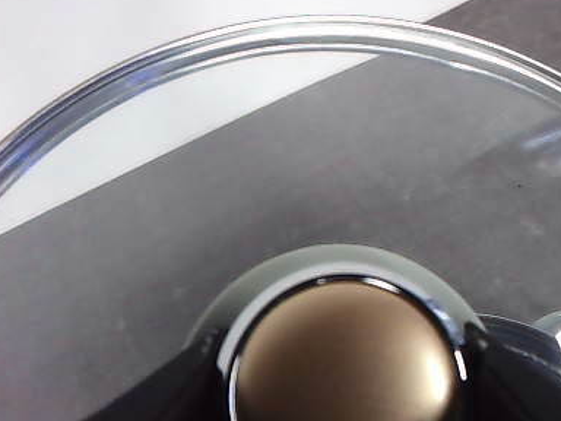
Depth reading at the point at (89, 179)?
=> 820 mm
Between the point at (506, 193) and the point at (314, 389), which is at greater depth?
=> the point at (506, 193)
Estimate the real-world distance between the point at (330, 177) and the point at (89, 179).
=> 291 mm
Is the point at (65, 385) further away from the camera than the point at (273, 149)?
=> no
Need the closer of the point at (330, 177) and the point at (469, 382) to the camera.
=> the point at (469, 382)
Please compute the straight-line distance between the point at (273, 149) and the point at (314, 389).
=> 700 mm
